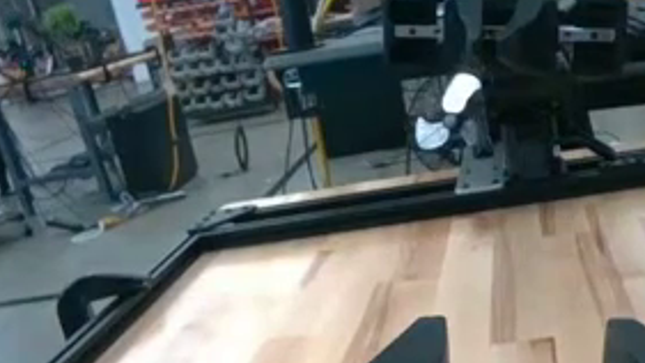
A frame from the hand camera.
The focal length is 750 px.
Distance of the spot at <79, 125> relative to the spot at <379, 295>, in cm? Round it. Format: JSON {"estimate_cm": 389}
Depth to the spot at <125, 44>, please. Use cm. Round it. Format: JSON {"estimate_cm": 467}
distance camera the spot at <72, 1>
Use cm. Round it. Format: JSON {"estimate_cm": 461}
